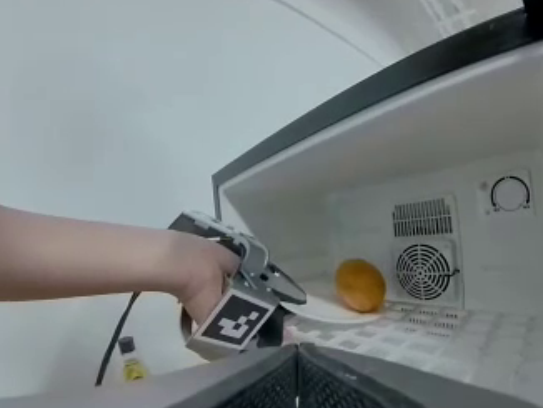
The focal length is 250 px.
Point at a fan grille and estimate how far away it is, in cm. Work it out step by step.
Location: (423, 273)
Opposite edges: (398, 257), (449, 286)
Span in the image = sqrt((449 - 398)**2 + (286 - 257)**2) = 59 px
Physical span ~ 7.9 cm
Distance = focal length * physical span / span in the image = 250 * 7.9 / 59 = 33.5 cm
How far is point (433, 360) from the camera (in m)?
0.18
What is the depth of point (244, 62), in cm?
73.2
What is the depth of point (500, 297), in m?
0.24
